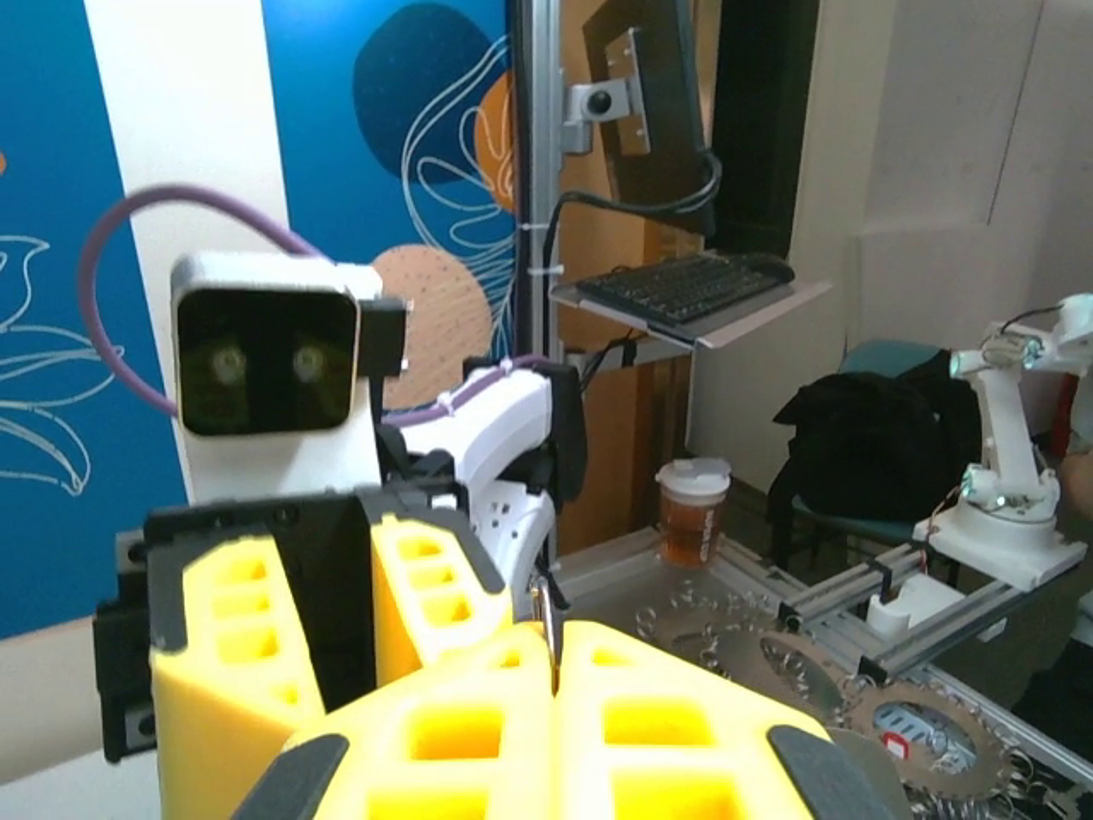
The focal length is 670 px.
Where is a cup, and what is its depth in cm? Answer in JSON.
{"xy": [692, 482], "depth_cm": 86.7}
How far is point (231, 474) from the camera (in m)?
0.175
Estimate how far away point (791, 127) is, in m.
2.330
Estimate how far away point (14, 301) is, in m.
0.519
